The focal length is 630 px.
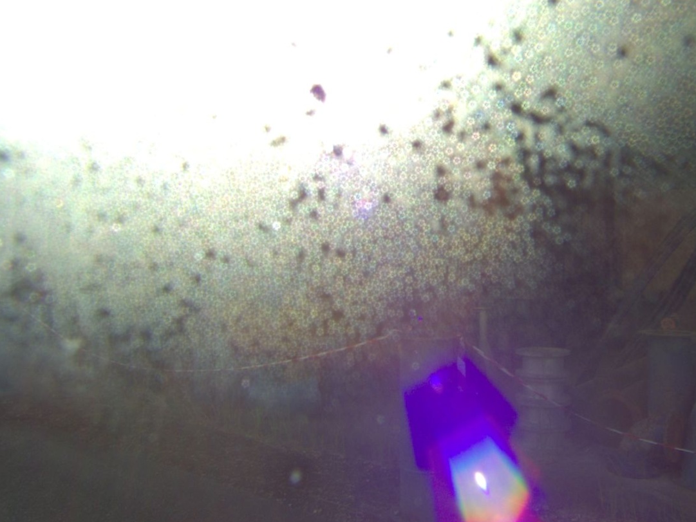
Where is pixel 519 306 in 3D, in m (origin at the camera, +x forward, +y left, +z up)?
(10.50, -2.90, -0.74)

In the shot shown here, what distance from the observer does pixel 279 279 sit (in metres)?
6.83

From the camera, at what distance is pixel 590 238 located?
17.9 metres

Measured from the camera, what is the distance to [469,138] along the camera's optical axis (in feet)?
51.8

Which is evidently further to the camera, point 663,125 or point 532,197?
point 532,197

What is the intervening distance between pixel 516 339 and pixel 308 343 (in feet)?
12.3

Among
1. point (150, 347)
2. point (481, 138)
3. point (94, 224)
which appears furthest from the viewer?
point (481, 138)

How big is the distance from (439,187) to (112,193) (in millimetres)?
9080

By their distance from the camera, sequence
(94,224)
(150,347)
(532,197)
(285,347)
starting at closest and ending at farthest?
1. (285,347)
2. (150,347)
3. (94,224)
4. (532,197)

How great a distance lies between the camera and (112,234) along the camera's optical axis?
36.6 ft

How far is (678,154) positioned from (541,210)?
435 cm

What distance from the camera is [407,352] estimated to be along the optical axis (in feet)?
25.3

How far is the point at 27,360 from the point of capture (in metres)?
7.50

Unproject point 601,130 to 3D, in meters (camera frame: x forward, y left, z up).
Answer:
(14.18, -5.84, 2.90)

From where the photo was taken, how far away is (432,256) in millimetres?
18024

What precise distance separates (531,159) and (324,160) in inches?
244

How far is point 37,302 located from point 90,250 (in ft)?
9.41

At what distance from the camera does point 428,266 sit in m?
17.9

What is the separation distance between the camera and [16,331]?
7.36m

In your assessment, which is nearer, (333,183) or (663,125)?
(663,125)

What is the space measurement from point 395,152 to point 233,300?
10.1 metres

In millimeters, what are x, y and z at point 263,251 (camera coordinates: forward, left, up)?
(6766, 883, 98)

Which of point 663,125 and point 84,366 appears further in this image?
point 663,125
